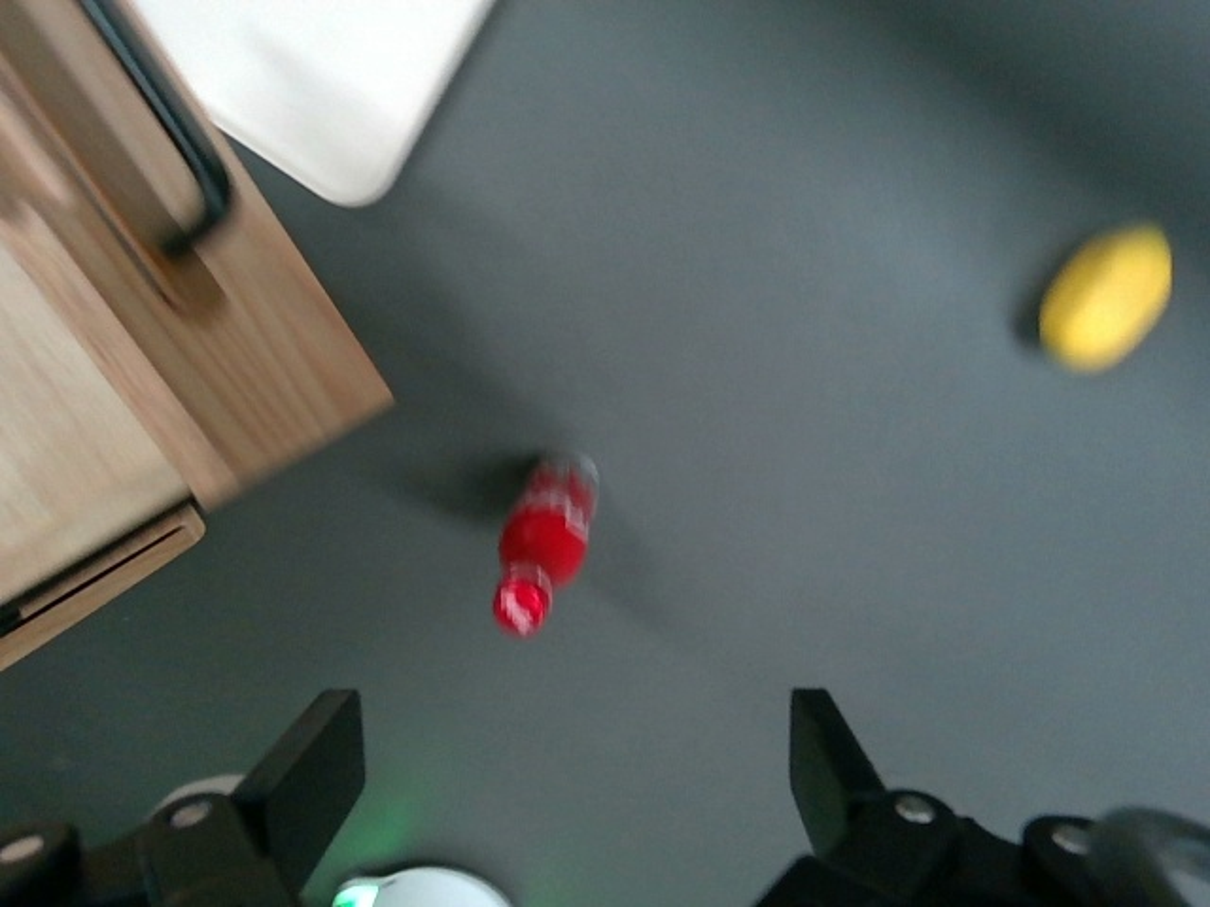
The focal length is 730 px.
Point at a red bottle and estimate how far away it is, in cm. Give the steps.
Position in the image: (543, 539)
Edge pixels: (506, 523), (582, 561)
Size in pixels = sqrt((582 - 506)**2 + (561 - 523)**2) = 85 px
Actual size ~ 5.0 cm
Distance = focal length * actual size / size in pixels = 730 * 5.0 / 85 = 42.9 cm
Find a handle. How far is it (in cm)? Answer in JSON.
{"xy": [191, 140], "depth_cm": 22.6}
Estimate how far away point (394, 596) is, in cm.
58.6
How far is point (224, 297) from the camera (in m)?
0.252
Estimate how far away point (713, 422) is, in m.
0.530
